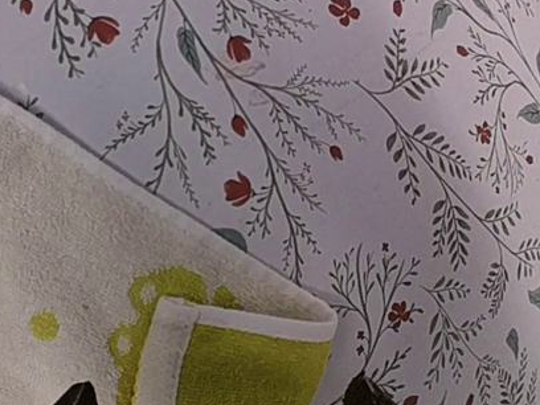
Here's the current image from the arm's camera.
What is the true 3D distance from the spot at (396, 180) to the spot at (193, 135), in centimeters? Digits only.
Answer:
9.6
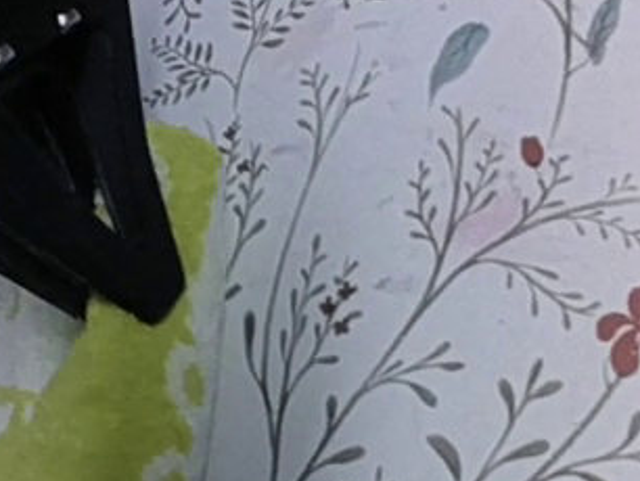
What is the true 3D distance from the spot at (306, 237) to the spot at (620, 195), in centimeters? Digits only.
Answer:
7.3
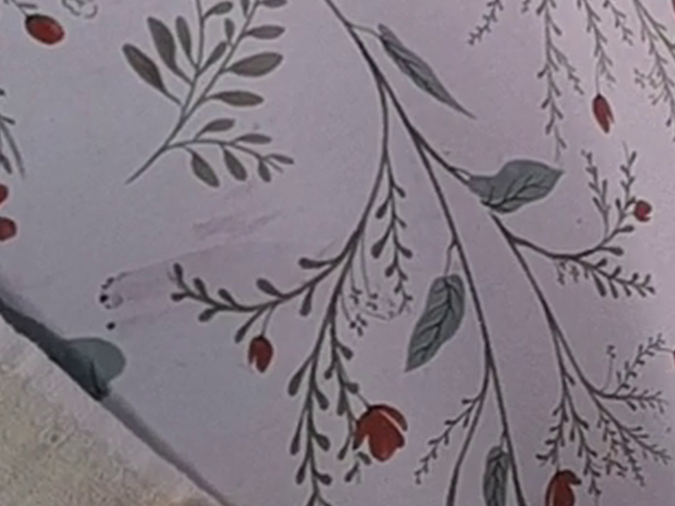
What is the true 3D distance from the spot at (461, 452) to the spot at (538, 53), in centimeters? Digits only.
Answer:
10.0
